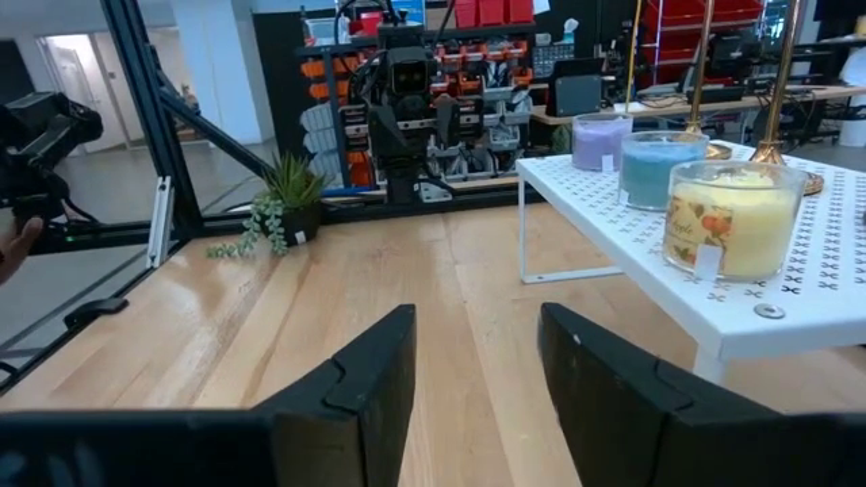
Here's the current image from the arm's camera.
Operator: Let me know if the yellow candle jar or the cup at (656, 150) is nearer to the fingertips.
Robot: The answer is the yellow candle jar.
